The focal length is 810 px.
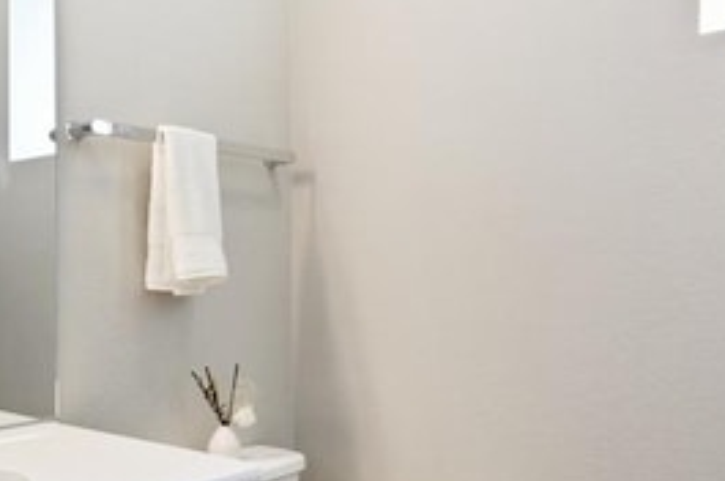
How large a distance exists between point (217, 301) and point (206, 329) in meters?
0.07

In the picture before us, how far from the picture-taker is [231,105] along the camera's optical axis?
1.94 m

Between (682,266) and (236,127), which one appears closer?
(682,266)

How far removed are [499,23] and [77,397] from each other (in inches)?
46.0

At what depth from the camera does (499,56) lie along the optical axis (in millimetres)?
1783

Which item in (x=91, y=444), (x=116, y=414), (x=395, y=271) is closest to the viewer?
(x=91, y=444)

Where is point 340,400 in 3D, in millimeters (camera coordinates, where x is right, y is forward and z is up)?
(-61, 1994, -399)

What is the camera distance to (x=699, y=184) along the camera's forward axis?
5.08 feet

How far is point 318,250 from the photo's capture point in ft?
6.71

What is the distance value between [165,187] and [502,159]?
0.71m

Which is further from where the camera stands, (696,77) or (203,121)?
(203,121)

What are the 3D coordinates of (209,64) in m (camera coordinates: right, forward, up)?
(-0.36, 1.88, 0.41)

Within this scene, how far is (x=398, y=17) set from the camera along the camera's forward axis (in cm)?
193

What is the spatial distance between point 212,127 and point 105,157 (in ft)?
1.03

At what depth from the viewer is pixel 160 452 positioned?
1.28m

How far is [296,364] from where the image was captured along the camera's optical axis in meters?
2.08

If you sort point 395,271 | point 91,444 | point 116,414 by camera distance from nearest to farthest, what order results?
1. point 91,444
2. point 116,414
3. point 395,271

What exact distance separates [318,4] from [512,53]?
570 millimetres

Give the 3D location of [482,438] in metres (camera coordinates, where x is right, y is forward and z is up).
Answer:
(0.25, 1.76, -0.43)

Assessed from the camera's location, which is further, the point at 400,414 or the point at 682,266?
the point at 400,414

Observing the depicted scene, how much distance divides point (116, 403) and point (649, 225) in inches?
43.4

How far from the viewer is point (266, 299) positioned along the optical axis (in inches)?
79.3

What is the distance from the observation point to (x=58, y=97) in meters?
1.55
